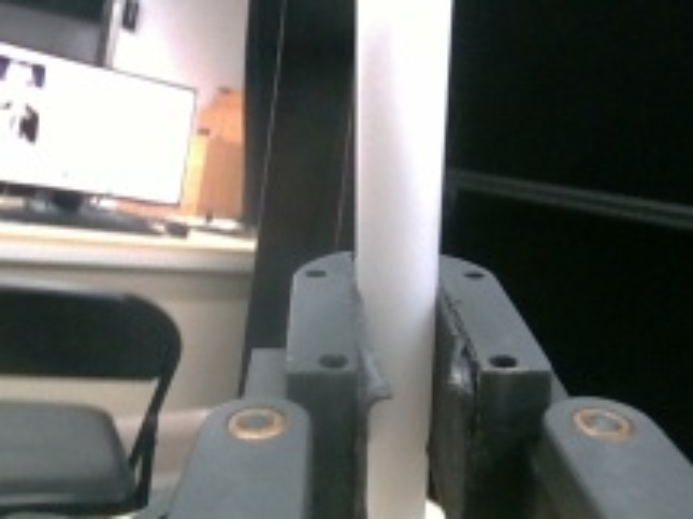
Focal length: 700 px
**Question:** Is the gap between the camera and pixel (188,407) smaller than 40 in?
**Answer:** Nope.

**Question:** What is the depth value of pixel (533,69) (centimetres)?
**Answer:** 160.4 cm.

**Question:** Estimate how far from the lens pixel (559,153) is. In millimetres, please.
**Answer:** 1556 mm.

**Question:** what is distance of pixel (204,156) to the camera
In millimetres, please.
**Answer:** 4769 mm.

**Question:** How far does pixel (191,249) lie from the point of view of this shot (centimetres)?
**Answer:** 187.4 cm.

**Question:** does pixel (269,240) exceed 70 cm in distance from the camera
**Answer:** Yep.

